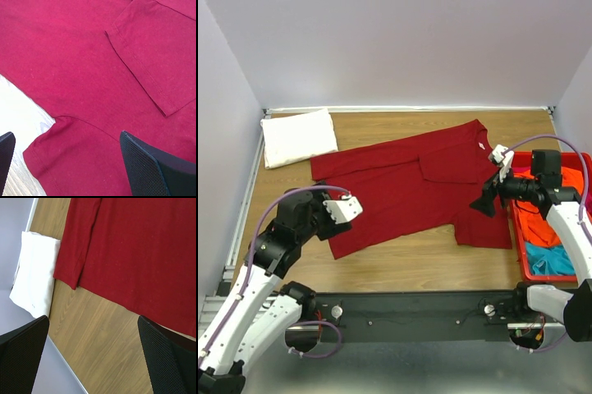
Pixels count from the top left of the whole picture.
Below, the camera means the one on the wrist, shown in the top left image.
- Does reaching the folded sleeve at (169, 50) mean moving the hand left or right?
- right
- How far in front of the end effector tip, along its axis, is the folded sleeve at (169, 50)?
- approximately 0.196 meters
